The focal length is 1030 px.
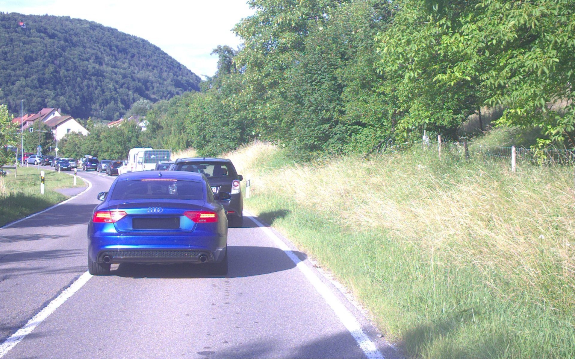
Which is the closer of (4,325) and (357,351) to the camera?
(357,351)

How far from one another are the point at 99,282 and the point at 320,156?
29.1 meters

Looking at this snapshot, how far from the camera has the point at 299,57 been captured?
53.3 metres

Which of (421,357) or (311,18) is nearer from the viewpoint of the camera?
(421,357)

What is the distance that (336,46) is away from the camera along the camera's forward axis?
45.9 metres

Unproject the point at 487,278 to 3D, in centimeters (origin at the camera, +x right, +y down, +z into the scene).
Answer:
(216, 109, 1099)

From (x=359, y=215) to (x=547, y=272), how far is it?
11794mm

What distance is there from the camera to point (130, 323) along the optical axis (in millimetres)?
9723

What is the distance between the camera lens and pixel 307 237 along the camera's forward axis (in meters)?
19.4

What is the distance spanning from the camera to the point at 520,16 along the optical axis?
17.7 m

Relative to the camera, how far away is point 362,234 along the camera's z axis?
61.0ft

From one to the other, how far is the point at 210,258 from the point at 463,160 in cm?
1525

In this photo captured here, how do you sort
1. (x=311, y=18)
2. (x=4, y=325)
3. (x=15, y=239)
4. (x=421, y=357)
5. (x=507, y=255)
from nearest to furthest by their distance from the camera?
(x=421, y=357)
(x=4, y=325)
(x=507, y=255)
(x=15, y=239)
(x=311, y=18)

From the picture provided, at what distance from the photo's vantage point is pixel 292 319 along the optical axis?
399 inches

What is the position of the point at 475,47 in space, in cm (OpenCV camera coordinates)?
(374, -252, 2019)

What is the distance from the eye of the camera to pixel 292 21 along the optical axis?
170ft

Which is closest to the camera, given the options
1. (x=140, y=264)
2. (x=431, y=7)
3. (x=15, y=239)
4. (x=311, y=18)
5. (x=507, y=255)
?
(x=507, y=255)

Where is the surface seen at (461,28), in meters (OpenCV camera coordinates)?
(3.73, -3.12, 21.80)

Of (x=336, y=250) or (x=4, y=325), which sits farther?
(x=336, y=250)

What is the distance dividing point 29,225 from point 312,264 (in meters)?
10.5

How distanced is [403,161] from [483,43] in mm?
12296

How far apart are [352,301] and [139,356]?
12.6 ft

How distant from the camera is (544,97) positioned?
832 inches
